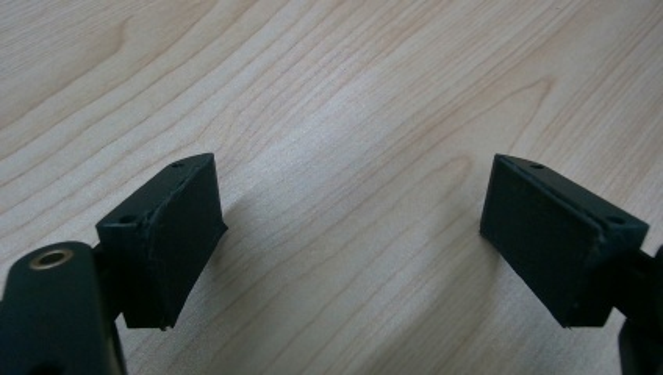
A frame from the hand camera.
Roughly how far is the point at (60, 102) from the point at (569, 349) in the actual scene (millimeters)?
Answer: 182
Pick the farther one: the point at (60, 102) or the point at (258, 280).
Answer: point at (60, 102)
How far is the point at (382, 138) from where the picture was taken (millimeters)?
Answer: 118
Estimate how far from the lens the point at (205, 64) is. Use millimeters.
Answer: 128
Distance of the point at (569, 349) from the lens (millimeters)?
Answer: 92
Is the gap between the camera and the point at (402, 94) smaller than 200 mm?
Answer: Yes.
how far away is the point at (17, 52) from the camera in this shot
Use millimeters.
Answer: 127
